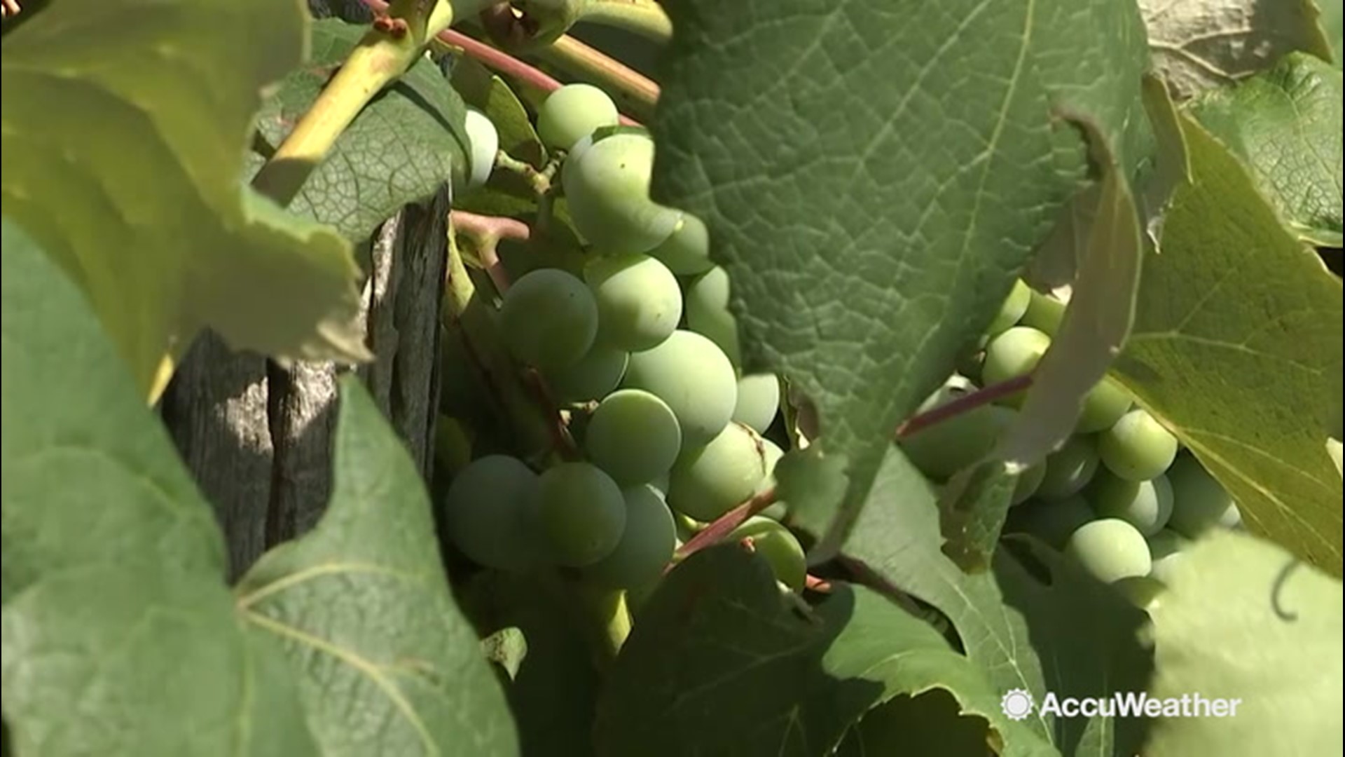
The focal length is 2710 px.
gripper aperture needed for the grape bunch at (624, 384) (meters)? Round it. Around 0.06 meters.
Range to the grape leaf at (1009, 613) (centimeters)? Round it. Around 47 centimeters.
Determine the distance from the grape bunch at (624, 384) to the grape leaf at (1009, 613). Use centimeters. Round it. Around 8 centimeters.
